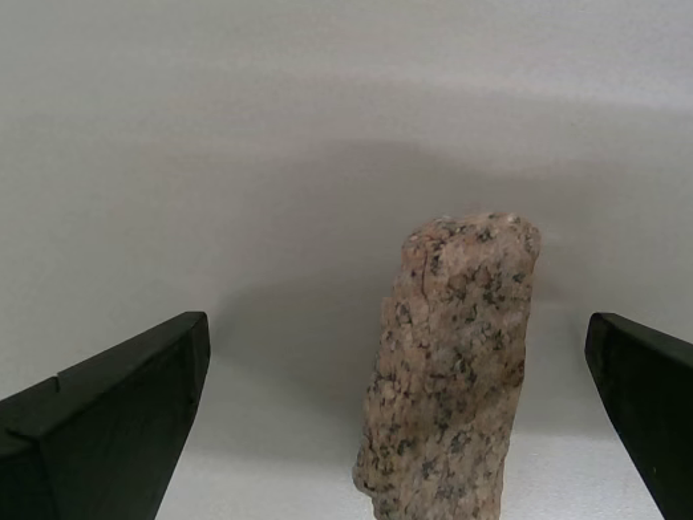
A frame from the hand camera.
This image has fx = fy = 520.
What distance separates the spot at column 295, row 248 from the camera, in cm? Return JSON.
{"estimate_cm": 11.8}

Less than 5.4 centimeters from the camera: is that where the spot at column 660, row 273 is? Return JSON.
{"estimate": false}

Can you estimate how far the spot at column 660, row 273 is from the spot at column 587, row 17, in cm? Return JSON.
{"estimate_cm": 6.1}

